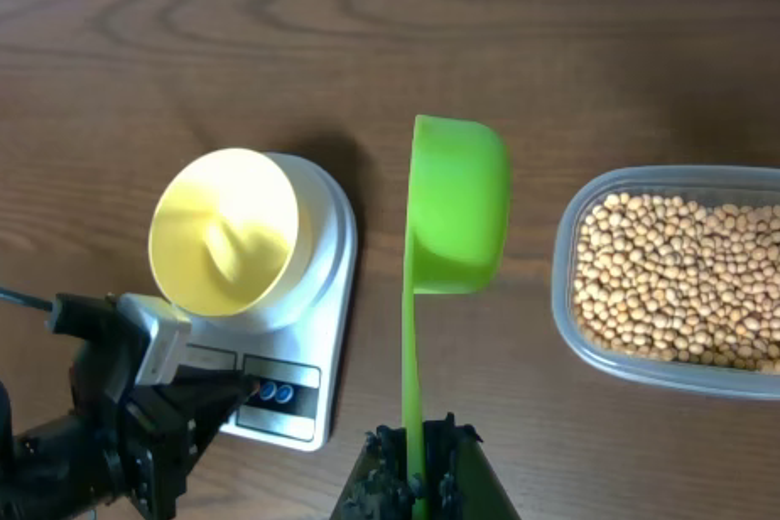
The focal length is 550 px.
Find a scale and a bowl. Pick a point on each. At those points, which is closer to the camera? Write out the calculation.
Scale: at (276, 343), depth ≈ 41.3 cm
Bowl: at (752, 186), depth ≈ 29.5 cm
Depths: 29.5 < 41.3
Answer: bowl
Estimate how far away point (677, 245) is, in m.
0.310
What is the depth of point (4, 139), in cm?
58.9
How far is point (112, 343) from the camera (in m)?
0.304
